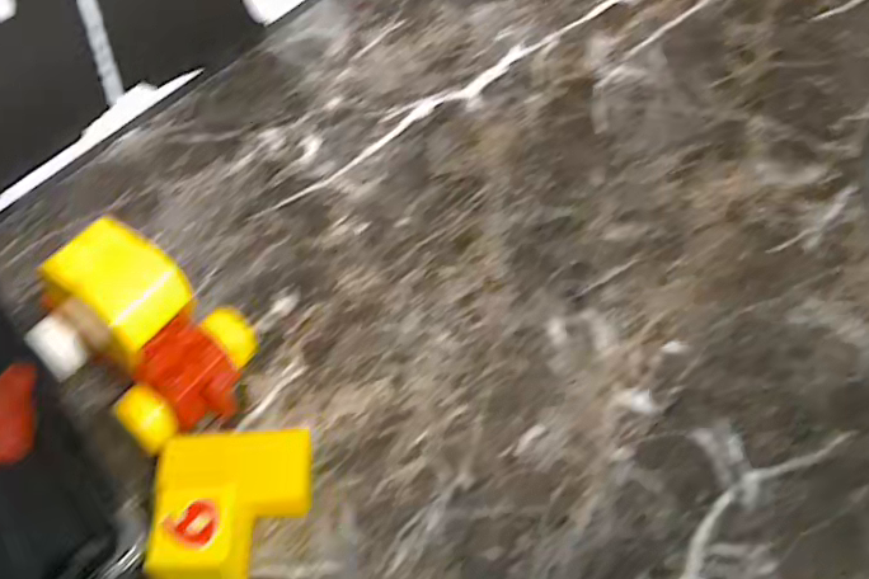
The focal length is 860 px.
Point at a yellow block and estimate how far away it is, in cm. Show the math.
Position in the image: (230, 479)
Endpoints: (154, 516), (299, 516)
Apparent size = 299 - 154 = 145 px
True size: about 5.7 cm
Depth = focal length * true size / apparent size = 860 * 5.7 / 145 = 33.8 cm
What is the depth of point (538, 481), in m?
0.330
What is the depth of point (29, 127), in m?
0.512
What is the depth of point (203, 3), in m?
0.569
